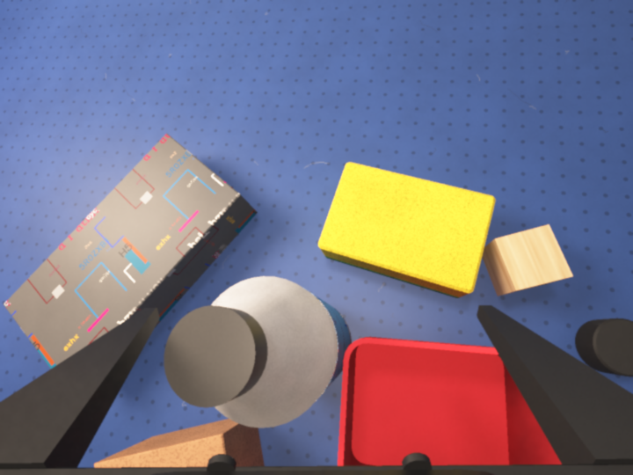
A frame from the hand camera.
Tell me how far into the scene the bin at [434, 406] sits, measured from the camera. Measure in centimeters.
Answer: 24.8 cm
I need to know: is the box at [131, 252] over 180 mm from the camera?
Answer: Yes
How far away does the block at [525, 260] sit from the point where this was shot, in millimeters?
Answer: 232 mm
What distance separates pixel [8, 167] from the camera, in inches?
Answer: 14.7 in
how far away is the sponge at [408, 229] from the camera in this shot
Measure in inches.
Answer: 9.8 in
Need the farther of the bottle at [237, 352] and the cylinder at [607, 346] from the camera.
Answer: The cylinder
